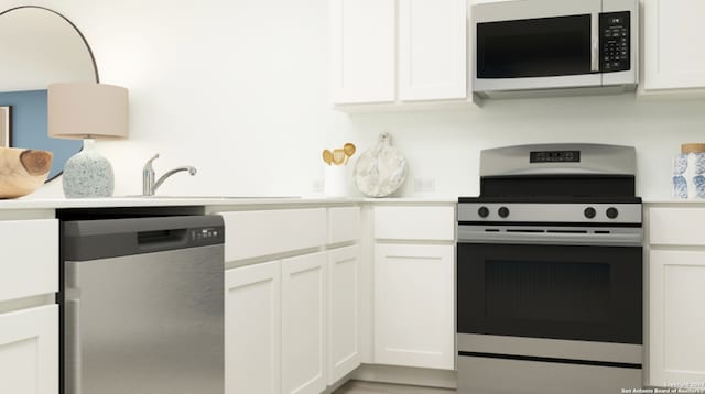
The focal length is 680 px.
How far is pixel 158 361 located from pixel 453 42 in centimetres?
227

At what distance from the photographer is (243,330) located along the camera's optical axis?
7.24 ft

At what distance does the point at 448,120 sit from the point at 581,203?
0.95 meters

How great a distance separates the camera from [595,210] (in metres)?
3.03

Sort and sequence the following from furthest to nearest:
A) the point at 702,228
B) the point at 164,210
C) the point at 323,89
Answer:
the point at 323,89 → the point at 702,228 → the point at 164,210

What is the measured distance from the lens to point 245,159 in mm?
4066

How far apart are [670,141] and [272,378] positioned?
2.31 m

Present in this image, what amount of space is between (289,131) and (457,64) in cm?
112

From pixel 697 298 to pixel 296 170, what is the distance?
7.12ft

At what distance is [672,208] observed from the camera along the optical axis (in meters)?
3.00

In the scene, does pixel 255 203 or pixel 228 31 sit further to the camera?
pixel 228 31

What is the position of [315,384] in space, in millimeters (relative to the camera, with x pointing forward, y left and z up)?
(2775, 150, -765)

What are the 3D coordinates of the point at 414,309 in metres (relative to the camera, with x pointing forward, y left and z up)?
(3.33, -0.30, -0.55)

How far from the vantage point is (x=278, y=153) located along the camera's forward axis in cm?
401

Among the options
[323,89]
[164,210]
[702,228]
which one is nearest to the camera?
[164,210]

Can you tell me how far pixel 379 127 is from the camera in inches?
151

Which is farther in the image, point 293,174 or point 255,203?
point 293,174

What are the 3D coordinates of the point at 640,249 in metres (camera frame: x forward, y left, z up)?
(2.96, -1.25, -0.23)

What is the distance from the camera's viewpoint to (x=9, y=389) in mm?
1351

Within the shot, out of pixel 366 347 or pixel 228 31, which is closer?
pixel 366 347

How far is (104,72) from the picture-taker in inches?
172

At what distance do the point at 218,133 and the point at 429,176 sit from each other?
4.32ft

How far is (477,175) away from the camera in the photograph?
3.65 m
